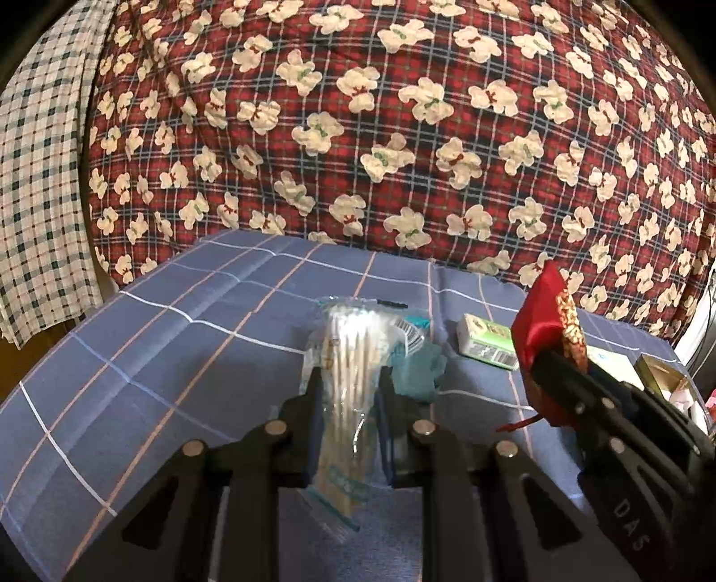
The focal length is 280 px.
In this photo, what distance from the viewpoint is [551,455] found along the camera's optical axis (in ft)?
0.493

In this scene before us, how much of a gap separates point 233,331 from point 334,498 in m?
0.181

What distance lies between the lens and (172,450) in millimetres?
128

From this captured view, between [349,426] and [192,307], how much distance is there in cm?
22.4

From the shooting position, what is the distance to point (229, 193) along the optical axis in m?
0.445

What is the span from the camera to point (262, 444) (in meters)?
0.070

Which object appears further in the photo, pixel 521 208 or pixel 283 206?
pixel 283 206

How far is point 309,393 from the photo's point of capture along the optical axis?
9.7 cm

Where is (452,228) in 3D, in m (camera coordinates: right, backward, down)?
(0.157, -0.390, -0.119)

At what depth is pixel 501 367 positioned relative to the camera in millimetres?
240

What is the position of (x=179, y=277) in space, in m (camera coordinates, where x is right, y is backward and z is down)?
(-0.217, -0.297, -0.036)

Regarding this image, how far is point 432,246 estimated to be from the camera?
41.5 centimetres

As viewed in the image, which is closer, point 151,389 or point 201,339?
point 151,389

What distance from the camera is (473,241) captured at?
394 mm

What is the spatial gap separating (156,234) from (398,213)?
53.1cm

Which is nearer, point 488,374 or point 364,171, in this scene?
point 488,374

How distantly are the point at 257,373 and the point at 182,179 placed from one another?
48.0 cm

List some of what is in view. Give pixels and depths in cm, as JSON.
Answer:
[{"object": "green packet", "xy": [486, 341], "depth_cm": 23.0}]
